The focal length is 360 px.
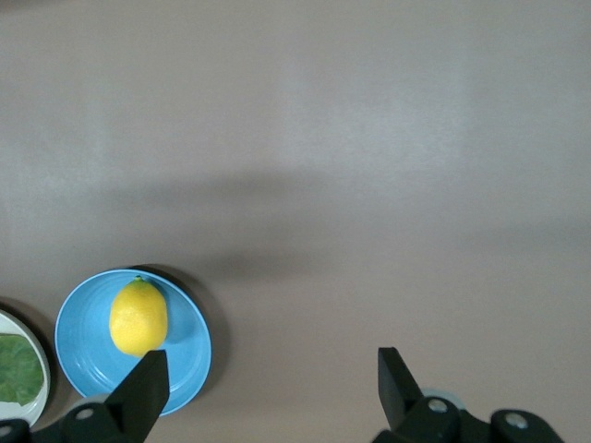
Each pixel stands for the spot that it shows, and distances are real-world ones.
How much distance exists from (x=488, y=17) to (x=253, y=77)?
0.26m

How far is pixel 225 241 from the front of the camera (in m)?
0.44

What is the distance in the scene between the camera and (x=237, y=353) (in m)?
0.46

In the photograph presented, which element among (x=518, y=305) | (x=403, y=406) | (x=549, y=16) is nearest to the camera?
(x=403, y=406)

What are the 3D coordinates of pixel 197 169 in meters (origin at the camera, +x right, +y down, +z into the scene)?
(-0.121, -0.064, 0.429)

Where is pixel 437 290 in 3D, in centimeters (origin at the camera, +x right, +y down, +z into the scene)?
(16.9, 8.2, 43.2)

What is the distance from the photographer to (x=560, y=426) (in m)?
0.45

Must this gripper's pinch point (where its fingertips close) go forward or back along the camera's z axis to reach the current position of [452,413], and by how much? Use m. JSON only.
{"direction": "back", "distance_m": 0.063}

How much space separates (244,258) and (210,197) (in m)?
0.09

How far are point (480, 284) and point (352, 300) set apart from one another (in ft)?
0.51

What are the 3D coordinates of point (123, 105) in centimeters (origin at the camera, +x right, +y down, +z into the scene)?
(-20.8, -14.0, 42.2)

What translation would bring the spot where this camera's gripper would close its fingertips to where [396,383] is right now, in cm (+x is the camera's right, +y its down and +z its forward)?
(4.4, -0.5, -4.4)

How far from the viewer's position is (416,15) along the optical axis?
385 millimetres

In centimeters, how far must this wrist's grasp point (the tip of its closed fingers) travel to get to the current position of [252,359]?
32.5

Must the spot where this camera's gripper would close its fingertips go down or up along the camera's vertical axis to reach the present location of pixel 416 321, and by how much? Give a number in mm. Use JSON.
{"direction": "down", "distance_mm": 62}

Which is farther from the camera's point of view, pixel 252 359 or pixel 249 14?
pixel 252 359

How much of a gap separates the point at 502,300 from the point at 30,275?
601 millimetres

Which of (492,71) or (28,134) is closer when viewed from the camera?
(492,71)

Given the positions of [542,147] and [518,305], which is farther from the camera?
[518,305]

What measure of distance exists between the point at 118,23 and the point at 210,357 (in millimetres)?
409

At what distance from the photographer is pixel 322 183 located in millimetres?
421

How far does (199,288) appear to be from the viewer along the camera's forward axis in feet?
1.49

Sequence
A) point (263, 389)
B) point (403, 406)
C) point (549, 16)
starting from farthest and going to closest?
point (263, 389)
point (549, 16)
point (403, 406)

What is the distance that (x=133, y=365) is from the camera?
0.47m

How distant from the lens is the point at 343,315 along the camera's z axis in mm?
445

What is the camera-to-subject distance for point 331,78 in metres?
0.40

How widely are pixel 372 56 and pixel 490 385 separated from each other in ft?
1.40
